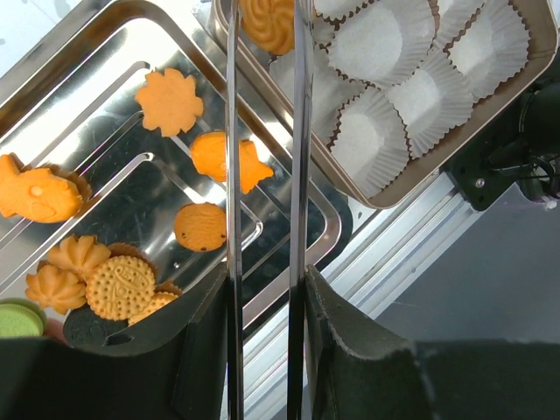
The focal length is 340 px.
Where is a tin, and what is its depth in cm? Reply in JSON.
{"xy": [491, 101], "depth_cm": 26.5}
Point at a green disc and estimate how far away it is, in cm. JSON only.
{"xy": [19, 316], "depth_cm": 25.2}
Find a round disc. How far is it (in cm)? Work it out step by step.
Position in the image: (202, 226)
Endpoints: (199, 203), (199, 252)
Apparent size = 252 - 203 = 49 px
Physical size ≈ 4.0 cm
Distance from the camera = focal length · physical size / apparent size = 340 · 4.0 / 49 = 27.8 cm
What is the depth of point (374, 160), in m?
0.286
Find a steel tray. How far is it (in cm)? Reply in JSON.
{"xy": [97, 79], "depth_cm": 22.5}
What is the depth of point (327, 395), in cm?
7.5
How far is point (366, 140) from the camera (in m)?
0.283
